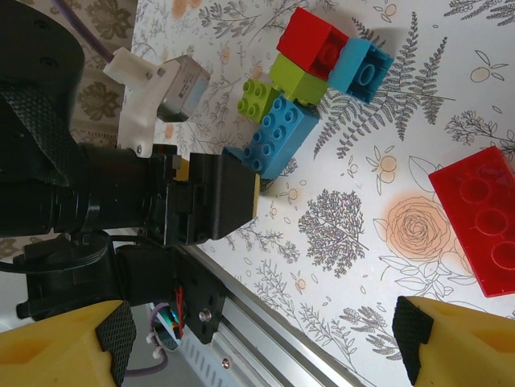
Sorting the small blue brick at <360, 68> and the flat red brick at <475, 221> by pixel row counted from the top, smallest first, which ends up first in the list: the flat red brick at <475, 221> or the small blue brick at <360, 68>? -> the small blue brick
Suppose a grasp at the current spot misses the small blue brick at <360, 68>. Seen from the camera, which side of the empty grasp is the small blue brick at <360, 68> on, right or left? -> right
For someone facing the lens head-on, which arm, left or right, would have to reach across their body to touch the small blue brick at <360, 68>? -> right
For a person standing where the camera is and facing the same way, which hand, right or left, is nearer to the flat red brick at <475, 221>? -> right
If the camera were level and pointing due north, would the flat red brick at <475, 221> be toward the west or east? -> east
